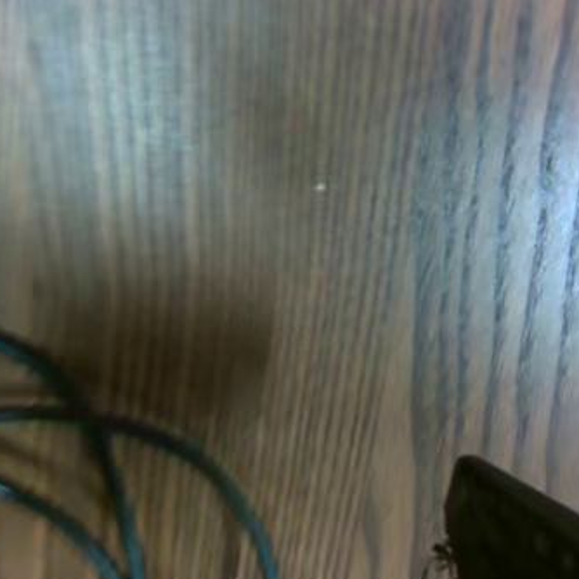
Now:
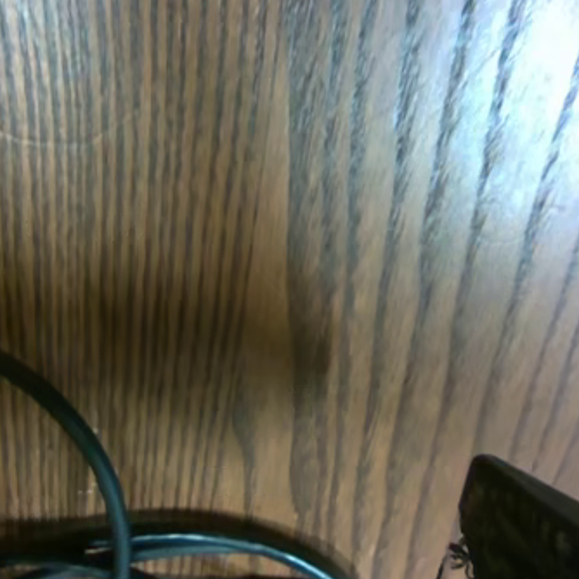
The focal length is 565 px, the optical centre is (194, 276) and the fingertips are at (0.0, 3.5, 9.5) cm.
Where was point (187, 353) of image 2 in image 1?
[330, 460]
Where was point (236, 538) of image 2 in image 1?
out of view
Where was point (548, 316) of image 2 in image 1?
out of view
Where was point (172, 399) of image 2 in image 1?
[314, 500]
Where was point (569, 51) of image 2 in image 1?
out of view
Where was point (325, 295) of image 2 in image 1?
[440, 420]
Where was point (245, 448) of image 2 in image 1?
[372, 548]
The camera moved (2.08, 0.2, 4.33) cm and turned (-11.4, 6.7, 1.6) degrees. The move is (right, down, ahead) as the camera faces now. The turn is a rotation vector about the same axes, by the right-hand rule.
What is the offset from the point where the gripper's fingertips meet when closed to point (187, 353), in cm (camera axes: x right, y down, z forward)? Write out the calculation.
In image 1: (330, 460)
Lens distortion: small
Corrected for the turn = (330, 460) rotated by (11.4, -6.7, -1.6) degrees = (261, 337)
Shift in x = 261 - 187 = 74 px
Pixels from centre = 261 - 194 = 67 px
Depth = (focal length × move right - pixels from centre × move ahead) / shift = (565 × 2.08 - 67 × 4.33) / 74 = (1175.2 - 290.11) / 74 = 885.09 / 74 = 12.0 cm
Right of the camera = (x - centre x) × depth / focal length = (187 - 194) × 12.0 / 565 = -0.1 cm
Down from the camera = (y - centre y) × depth / focal length = (353 - 276) × 12.0 / 565 = 1.6 cm
Offset = (right, down, depth) - fingertips = (-0.1, 1.6, 12.0) - (0.0, 3.5, 9.5) = (-0.1, -1.9, 2.5) cm
Would closing now pinch that exact spot? no
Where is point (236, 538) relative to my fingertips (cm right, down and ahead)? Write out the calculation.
In image 1: out of view, so can't triangulate
Depth by eye ≈ 14.5 cm
Right of the camera = (x - centre x) × depth / focal length = (236 - 194) × 14.5 / 565 = 1.1 cm
Down from the camera = (y - centre y) × depth / focal length = (538 - 276) × 14.5 / 565 = 6.7 cm
Offset = (right, down, depth) - fingertips = (1.1, 6.7, 14.5) - (0.0, 3.5, 9.5) = (1.1, 3.2, 5.0) cm
Would closing now pinch that exact spot? no
